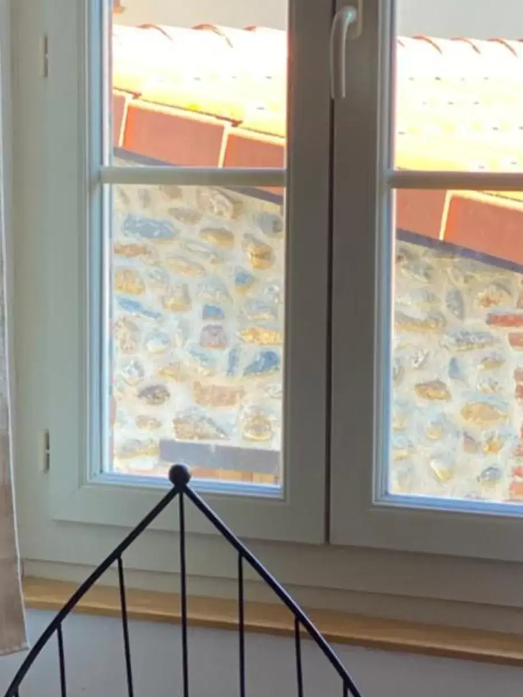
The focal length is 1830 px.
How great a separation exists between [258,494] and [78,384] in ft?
1.07

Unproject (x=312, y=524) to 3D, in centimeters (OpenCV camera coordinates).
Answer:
(7, 24, 252)

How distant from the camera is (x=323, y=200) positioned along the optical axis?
2.49 metres

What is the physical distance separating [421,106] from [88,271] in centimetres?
54

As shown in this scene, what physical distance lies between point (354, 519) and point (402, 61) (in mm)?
617

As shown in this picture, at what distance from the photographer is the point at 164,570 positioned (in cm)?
261

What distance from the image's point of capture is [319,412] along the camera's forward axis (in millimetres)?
2513

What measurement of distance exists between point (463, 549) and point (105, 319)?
63 centimetres

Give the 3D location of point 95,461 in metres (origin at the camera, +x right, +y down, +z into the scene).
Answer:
(-0.24, 0.17, 2.67)

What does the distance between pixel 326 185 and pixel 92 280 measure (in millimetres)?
387

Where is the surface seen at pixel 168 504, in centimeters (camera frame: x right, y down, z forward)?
(-13, 22, 256)

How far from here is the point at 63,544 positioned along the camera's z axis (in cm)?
269

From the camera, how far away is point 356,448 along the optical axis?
98.1 inches

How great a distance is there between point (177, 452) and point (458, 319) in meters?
0.47

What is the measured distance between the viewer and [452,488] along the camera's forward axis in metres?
2.45

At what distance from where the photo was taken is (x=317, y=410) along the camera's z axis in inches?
99.0

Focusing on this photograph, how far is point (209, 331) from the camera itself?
2.59 metres

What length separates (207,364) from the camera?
2.59 metres
